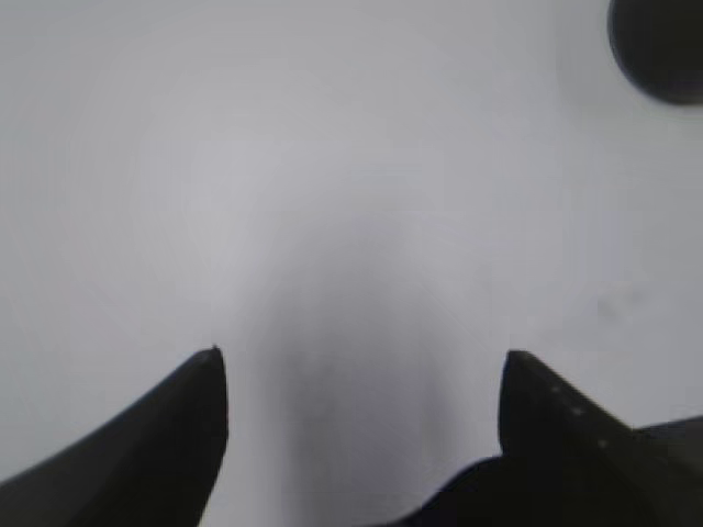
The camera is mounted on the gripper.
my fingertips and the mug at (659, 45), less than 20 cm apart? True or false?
false
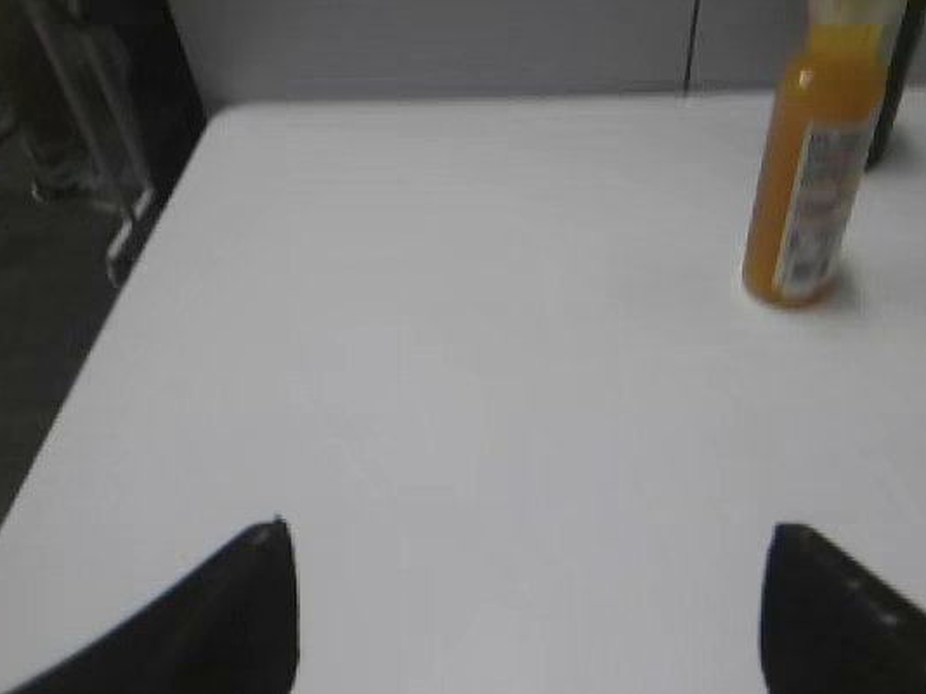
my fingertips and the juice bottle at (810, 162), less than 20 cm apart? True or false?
false
